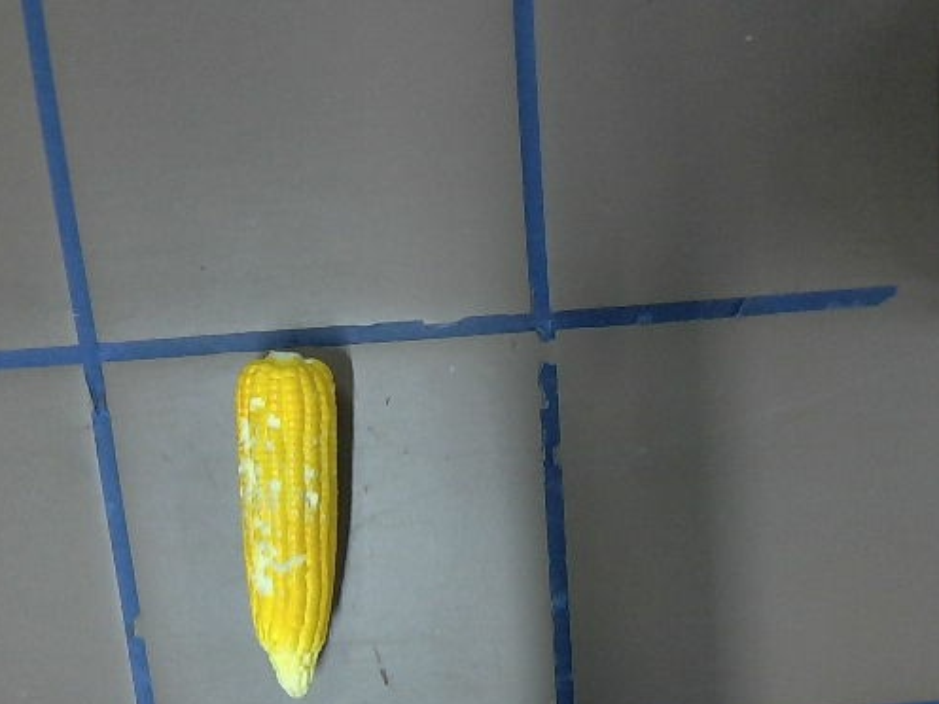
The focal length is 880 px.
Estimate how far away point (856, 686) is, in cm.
50.1
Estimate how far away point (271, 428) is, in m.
0.42
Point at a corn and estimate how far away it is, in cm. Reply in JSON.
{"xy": [286, 388], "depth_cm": 42.1}
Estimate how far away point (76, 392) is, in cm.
46.2
